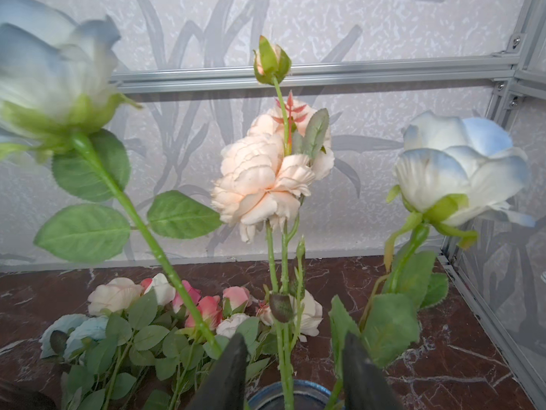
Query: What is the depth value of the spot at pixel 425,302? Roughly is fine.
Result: 0.16 m
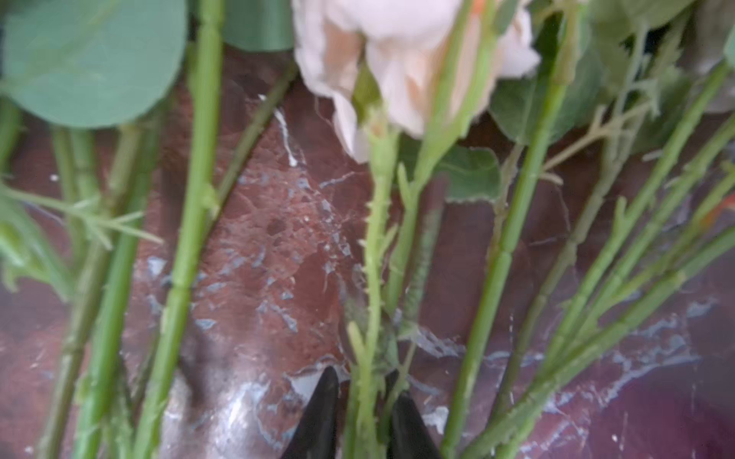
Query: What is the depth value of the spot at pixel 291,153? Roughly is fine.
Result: 0.10 m
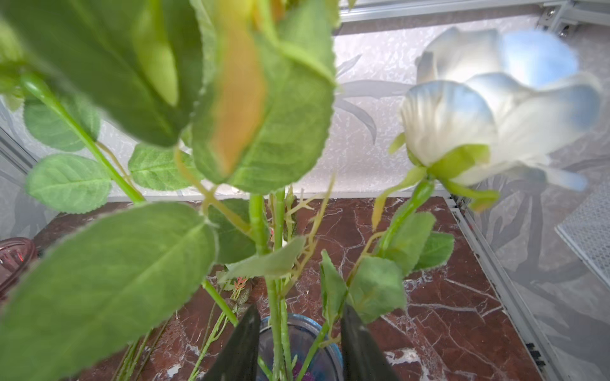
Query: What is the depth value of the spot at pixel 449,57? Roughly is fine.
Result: 0.09 m
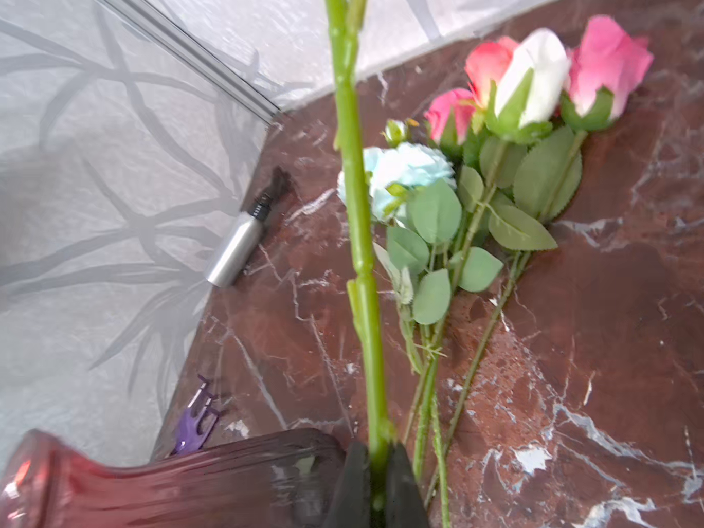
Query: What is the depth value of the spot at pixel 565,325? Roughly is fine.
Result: 0.23 m
